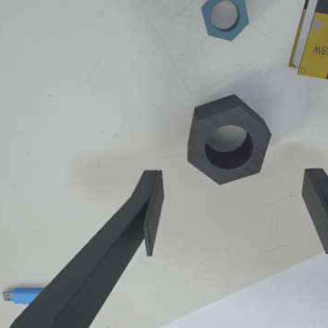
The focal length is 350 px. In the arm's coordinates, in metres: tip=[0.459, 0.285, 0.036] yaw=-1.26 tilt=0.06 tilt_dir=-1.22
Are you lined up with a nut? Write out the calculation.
Nut: at (234, 158)
Going straight down, the gripper lands at: (230, 170)
Error right in the image ≈ 0.003 m
Error up in the image ≈ 0.001 m
Image right, in the arm's axes = (cos(yaw), sin(yaw)) = (cos(-1.26), sin(-1.26)) = (0.306, -0.952)
Image up, in the arm's axes = (-sin(yaw), cos(yaw)) = (0.952, 0.306)
Move = error right × image right + error up × image up = 0.003 × (0.306, -0.952) + 0.001 × (0.952, 0.306) = (0.002, -0.003) m
New position = tip + move = (0.459, 0.285) + (0.002, -0.003) = (0.461, 0.282) m
Length of the move = √(0.002² + (-0.003)²) = 0.004 m
Lined up (within 0.02 m)? 0.004 < 0.02, so yes
